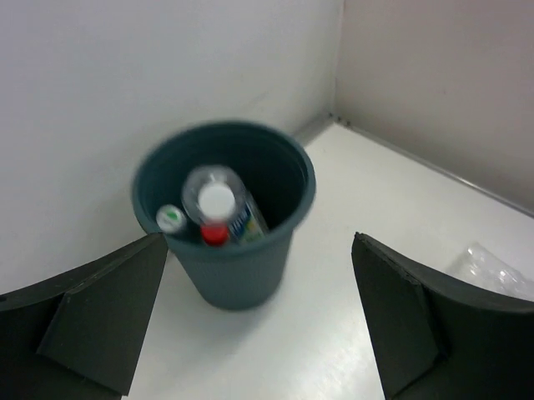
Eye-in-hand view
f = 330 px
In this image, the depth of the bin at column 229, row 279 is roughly 43 centimetres.
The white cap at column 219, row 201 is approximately 3 centimetres in width.
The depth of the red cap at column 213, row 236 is 38 centimetres.
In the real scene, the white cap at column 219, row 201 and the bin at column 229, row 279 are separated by 18 centimetres, point to point.
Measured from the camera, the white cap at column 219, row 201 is 29 centimetres away.
